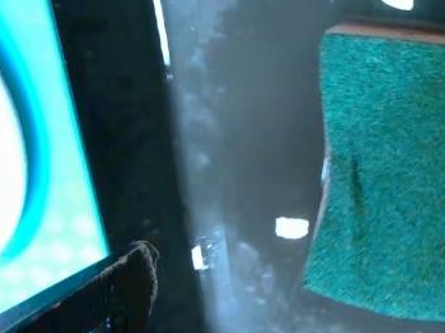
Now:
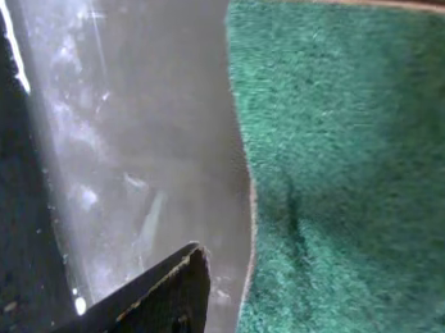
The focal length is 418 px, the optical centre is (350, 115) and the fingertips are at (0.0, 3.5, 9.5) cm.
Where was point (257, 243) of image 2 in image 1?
[330, 188]
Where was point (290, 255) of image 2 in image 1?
[352, 195]
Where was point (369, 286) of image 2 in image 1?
[403, 215]
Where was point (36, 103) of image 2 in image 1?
[173, 93]
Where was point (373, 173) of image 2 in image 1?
[407, 143]
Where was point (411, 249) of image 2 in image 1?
[430, 191]
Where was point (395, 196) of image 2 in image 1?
[421, 157]
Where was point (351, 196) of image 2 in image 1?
[393, 158]
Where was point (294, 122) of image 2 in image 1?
[359, 110]
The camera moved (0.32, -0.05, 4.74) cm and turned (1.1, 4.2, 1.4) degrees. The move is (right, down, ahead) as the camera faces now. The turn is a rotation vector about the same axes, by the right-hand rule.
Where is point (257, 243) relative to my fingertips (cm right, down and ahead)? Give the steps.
Match in image 1: (330, 188)
Lens distortion: small
Without the rotation = (330, 188) rotated by (-1.1, -4.2, -1.4) degrees = (301, 198)
Parallax in y = 198 − 243 = -45 px
Pixels from centre = 198 − 115 = 83 px
Depth = (focal length × move down − pixels from centre × move ahead) / parallax = (418 × (-0.05) − 83 × 4.74) / (-45) = (-20.9 − 393.42) / (-45) = -414.32 / (-45) = 9.2 cm
Right of the camera = (x − centre x) × depth / focal length = (257 − 350) × 9.2 / 418 = -2.0 cm
Down from the camera = (y − centre y) × depth / focal length = (243 − 115) × 9.2 / 418 = 2.8 cm
Offset = (right, down, depth) − fingertips = (-2.0, 2.8, 9.2) − (0.0, 3.5, 9.5) = (-2.0, -0.7, -0.3) cm
Would closing now pinch that exact spot? maybe
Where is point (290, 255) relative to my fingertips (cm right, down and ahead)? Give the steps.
Match in image 1: (352, 195)
Lens distortion: small
Without the rotation = (352, 195) rotated by (-1.1, -4.2, -1.4) degrees = (323, 204)
Parallax in y = 204 − 255 = -51 px
Pixels from centre = 204 − 115 = 89 px
Depth = (focal length × move down − pixels from centre × move ahead) / parallax = (418 × (-0.05) − 89 × 4.74) / (-51) = (-20.9 − 421.86) / (-51) = -442.76 / (-51) = 8.7 cm
Right of the camera = (x − centre x) × depth / focal length = (290 − 350) × 8.7 / 418 = -1.2 cm
Down from the camera = (y − centre y) × depth / focal length = (255 − 115) × 8.7 / 418 = 2.9 cm
Offset = (right, down, depth) − fingertips = (-1.2, 2.9, 8.7) − (0.0, 3.5, 9.5) = (-1.2, -0.6, -0.8) cm
Would closing now pinch that exact spot? yes
